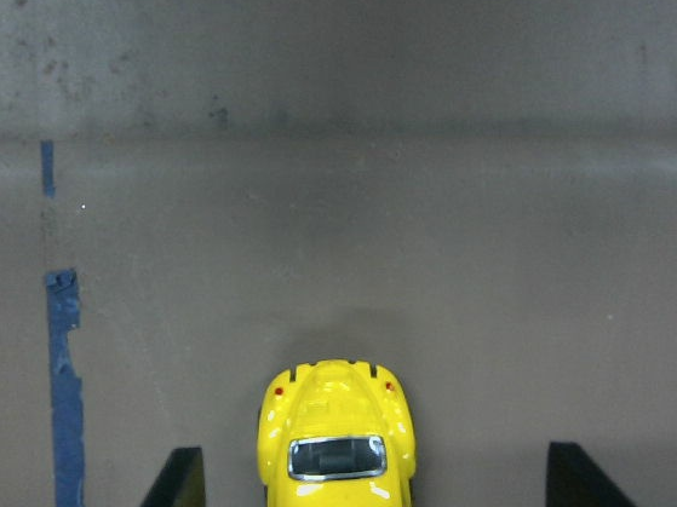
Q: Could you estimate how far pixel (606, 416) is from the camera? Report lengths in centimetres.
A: 18.1
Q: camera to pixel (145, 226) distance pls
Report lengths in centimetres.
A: 17.8
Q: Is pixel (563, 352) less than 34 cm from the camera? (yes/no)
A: Yes.
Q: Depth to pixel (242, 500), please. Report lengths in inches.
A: 7.1
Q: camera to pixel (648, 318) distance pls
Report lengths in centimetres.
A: 18.0
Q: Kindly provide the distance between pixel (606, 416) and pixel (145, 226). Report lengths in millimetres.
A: 160
